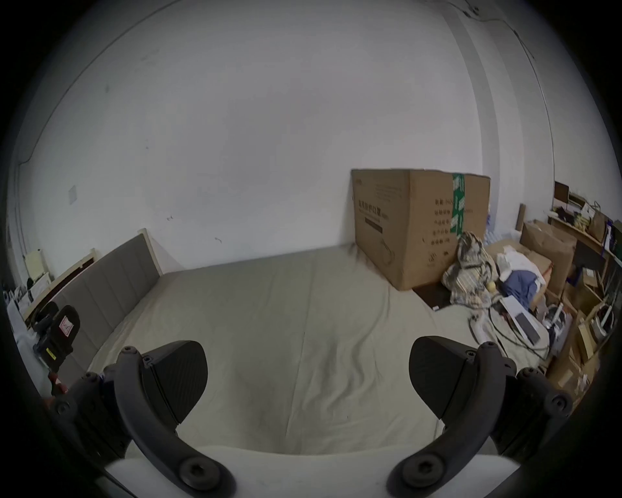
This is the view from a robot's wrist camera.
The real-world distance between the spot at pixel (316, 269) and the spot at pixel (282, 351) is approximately 52.5 centimeters.
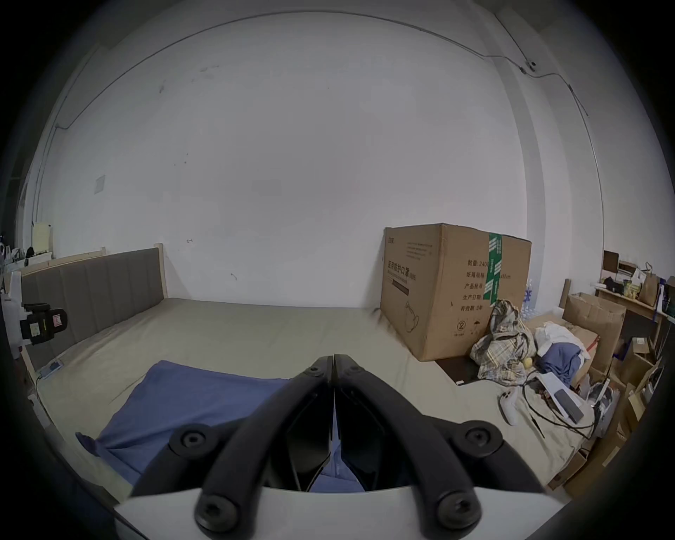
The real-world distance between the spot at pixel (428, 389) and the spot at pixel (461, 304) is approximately 31.6 centimeters.
